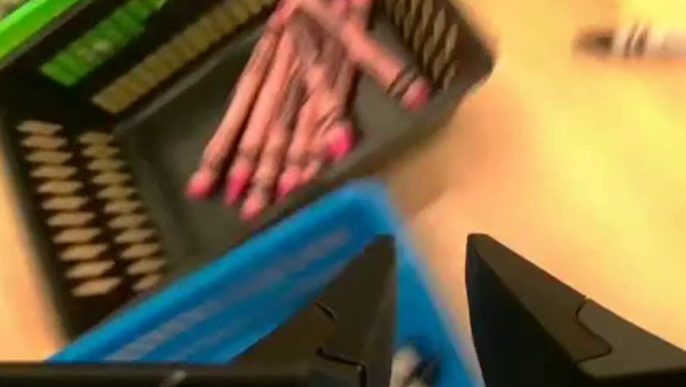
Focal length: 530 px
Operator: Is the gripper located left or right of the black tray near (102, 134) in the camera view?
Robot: Right
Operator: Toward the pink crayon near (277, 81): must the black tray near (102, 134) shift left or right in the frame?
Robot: Right
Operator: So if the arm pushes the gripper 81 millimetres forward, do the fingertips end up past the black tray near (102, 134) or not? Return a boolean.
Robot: False
